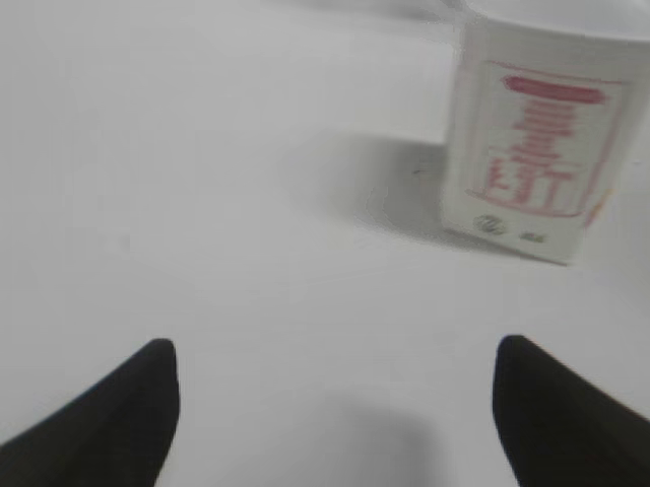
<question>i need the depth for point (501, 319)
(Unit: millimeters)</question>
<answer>It's roughly 167 millimeters from the lens.</answer>
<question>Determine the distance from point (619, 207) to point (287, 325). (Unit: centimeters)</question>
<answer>My estimate is 13.5 centimeters.</answer>
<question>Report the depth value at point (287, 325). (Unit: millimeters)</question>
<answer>Estimated at 166 millimeters.</answer>
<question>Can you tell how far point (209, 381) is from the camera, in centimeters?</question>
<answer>Looks like 15.2 centimeters.</answer>
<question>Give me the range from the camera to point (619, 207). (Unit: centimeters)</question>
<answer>I'd estimate 19.5 centimeters.</answer>
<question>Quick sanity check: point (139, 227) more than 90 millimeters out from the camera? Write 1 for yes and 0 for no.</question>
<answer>1</answer>
